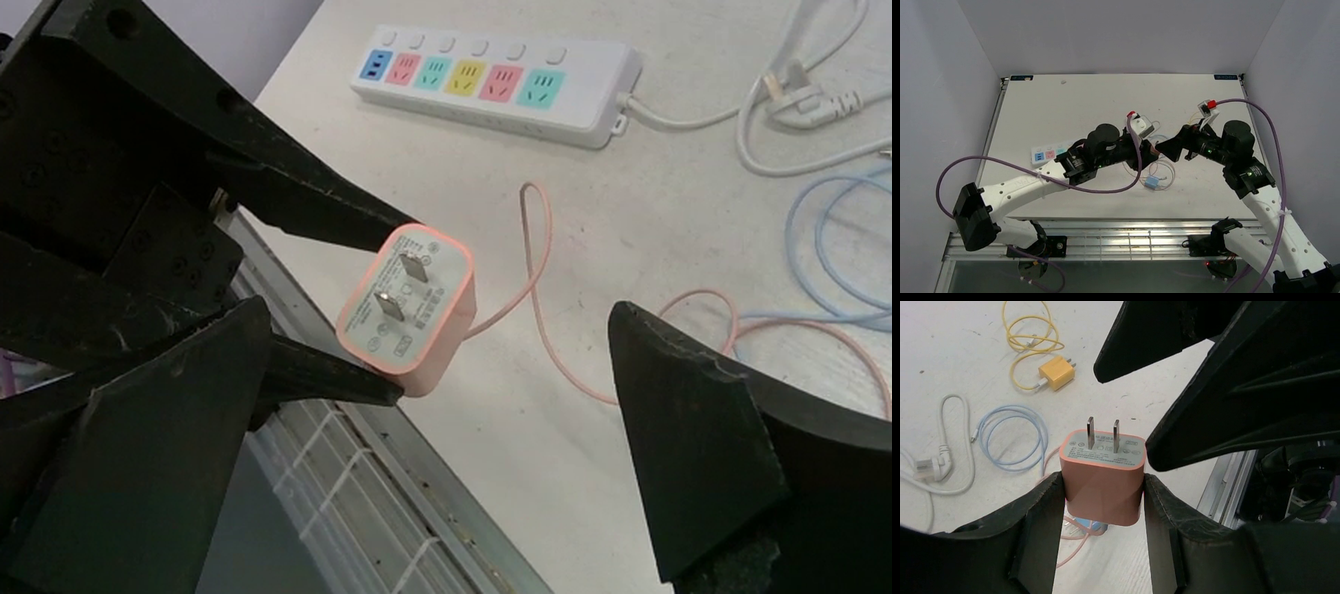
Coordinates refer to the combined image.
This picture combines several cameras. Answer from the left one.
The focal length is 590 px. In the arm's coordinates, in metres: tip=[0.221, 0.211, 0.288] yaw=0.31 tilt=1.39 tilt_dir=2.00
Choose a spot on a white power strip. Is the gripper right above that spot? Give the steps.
White power strip: at (501, 84)
Spot straight below the gripper: (696, 448)
Gap right in the picture ≈ -0.102 m
Gap up in the picture ≈ 0.298 m
Picture right, in the arm's axes = (cos(yaw), sin(yaw)) = (cos(0.31), sin(0.31)) = (0.952, 0.305)
Picture up, in the arm's axes = (-sin(yaw), cos(yaw)) = (-0.305, 0.952)
Move = gap right * picture right + gap up * picture up = -0.102 * (0.952, 0.305) + 0.298 * (-0.305, 0.952) = (-0.188, 0.253) m
Target = tip + move = (0.221, 0.211) + (-0.188, 0.253) = (0.033, 0.464) m
Length of the move = sqrt((-0.188)^2 + 0.253^2) = 0.315 m
Lined up (within 0.02 m)? 0.315 >= 0.02, so no
